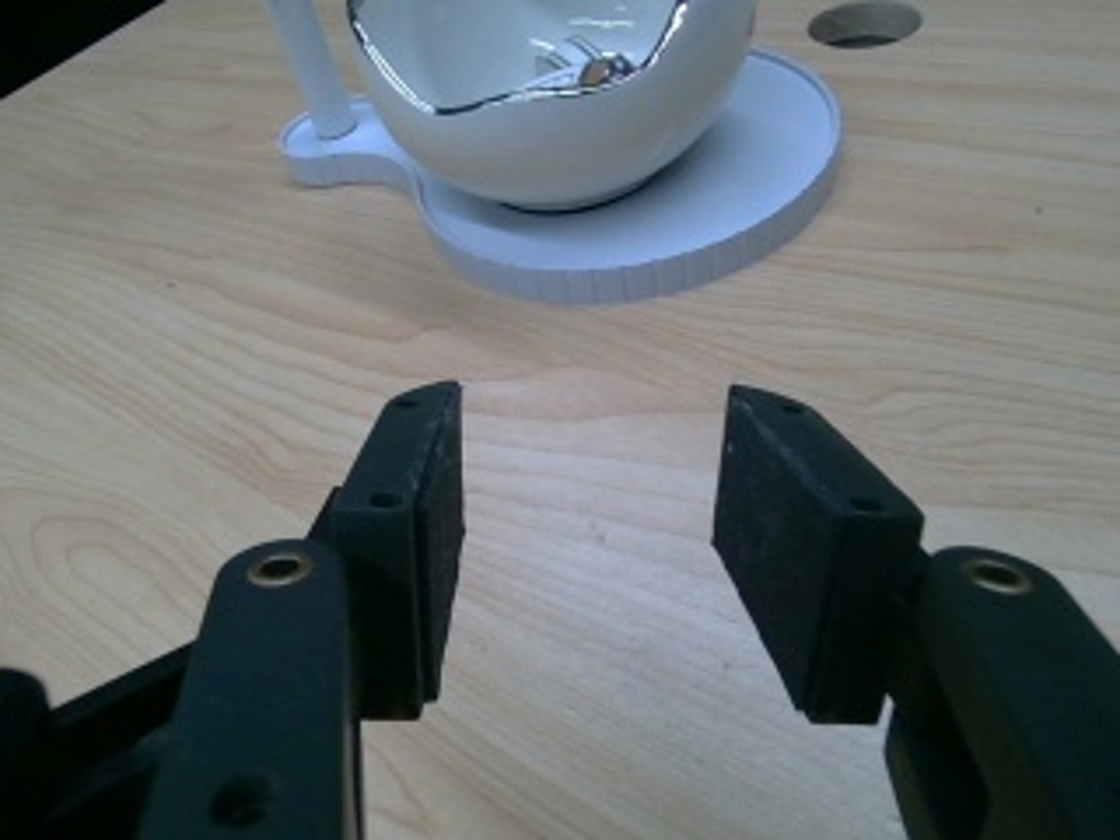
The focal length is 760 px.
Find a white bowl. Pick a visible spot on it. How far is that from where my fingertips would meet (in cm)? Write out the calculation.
Where the fingertips would meet: pixel (590, 464), depth ≈ 11.2 cm
White bowl: pixel (561, 106), depth ≈ 22.2 cm
Forward = object depth - fingertip depth = 22.2 - 11.2 = 11.0 cm
Right of the fingertips ≈ 0.0 cm
Down from the fingertips ≈ -9.8 cm
Distance = √(forward² + right² + down²) = √(11.0² + 0.0² + (-9.8)²) = 14.7 cm
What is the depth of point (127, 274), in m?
0.343
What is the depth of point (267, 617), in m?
0.063
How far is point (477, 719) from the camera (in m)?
0.178
